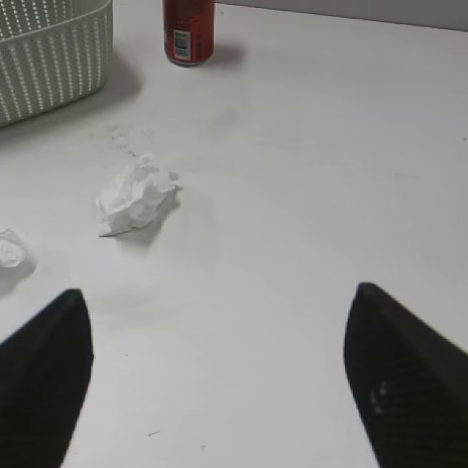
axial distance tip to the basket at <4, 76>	34 cm
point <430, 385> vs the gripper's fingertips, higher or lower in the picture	lower
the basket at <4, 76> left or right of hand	left
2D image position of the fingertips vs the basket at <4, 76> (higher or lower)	lower
